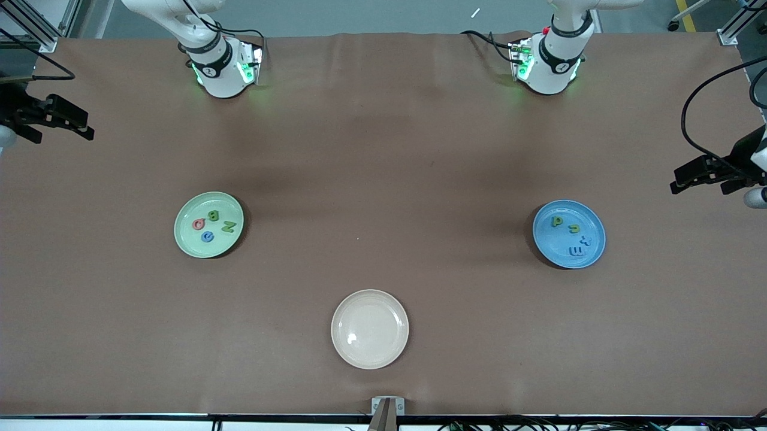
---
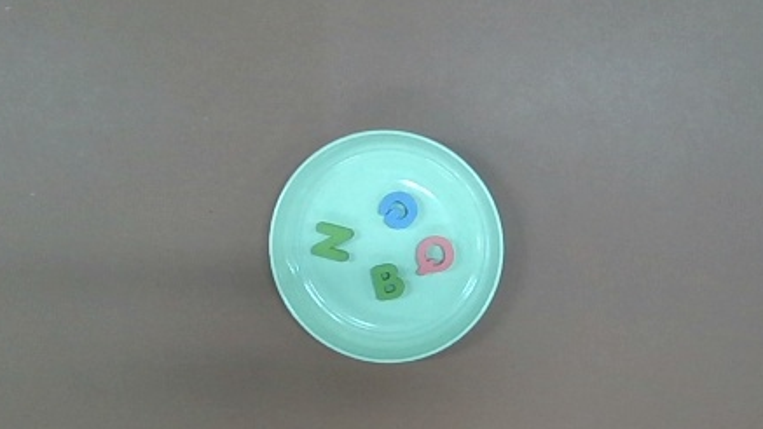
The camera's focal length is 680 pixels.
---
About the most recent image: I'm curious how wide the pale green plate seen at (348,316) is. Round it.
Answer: Roughly 20 cm.
